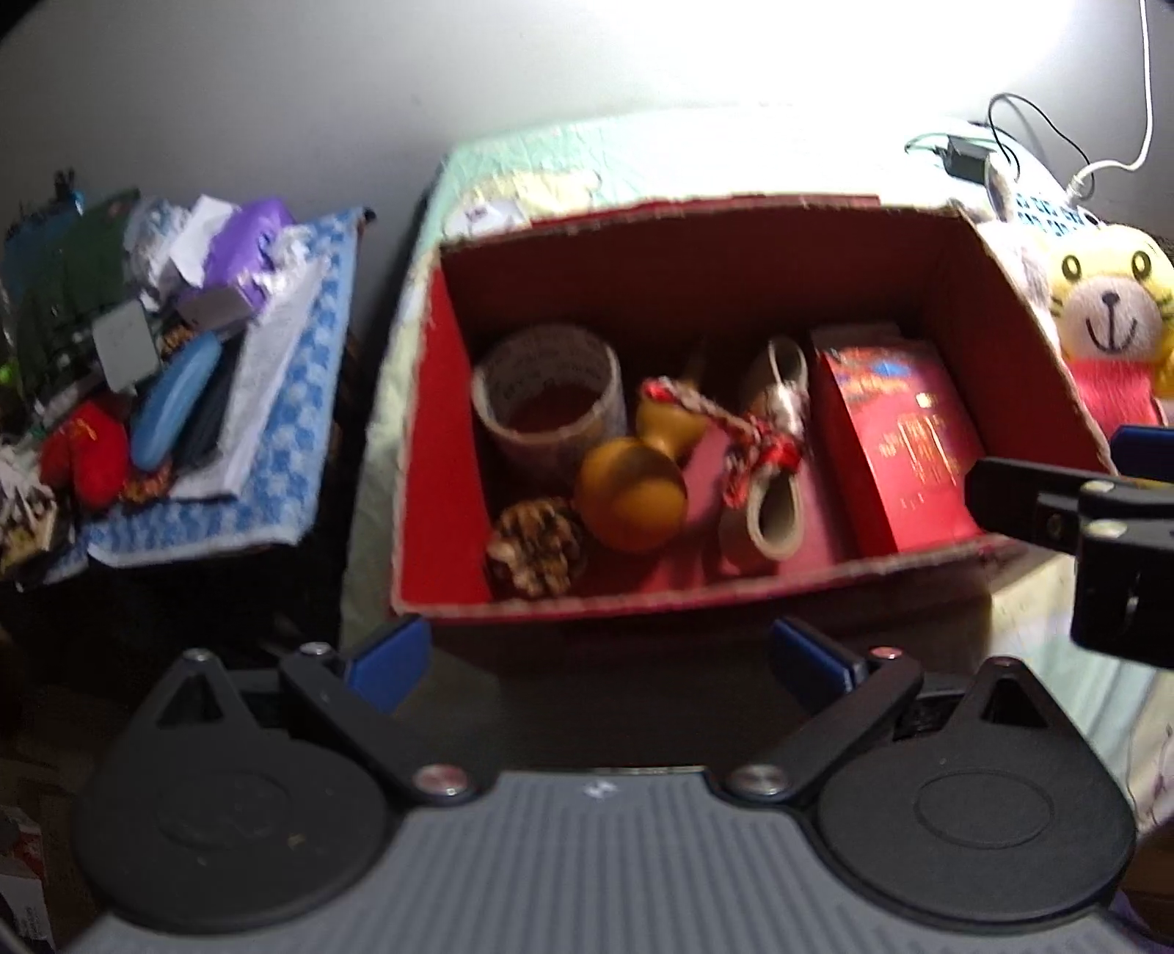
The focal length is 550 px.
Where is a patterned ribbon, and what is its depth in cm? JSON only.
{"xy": [771, 448], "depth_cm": 27.3}
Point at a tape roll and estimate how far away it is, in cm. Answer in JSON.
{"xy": [549, 401], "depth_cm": 35.6}
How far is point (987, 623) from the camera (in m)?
0.258
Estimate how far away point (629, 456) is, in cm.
26.7
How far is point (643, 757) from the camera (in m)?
0.253
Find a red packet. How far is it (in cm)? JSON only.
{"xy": [899, 448], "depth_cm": 26.7}
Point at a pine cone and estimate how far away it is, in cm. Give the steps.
Position in the image: (534, 547)
Opposite edges: (486, 549), (582, 547)
Size in the image = √((582 − 486)² + (549 − 547)²) = 96 px
Real size ≈ 4.9 cm
Depth = focal length × real size ÷ size in the image = 550 × 4.9 ÷ 96 = 28.1 cm
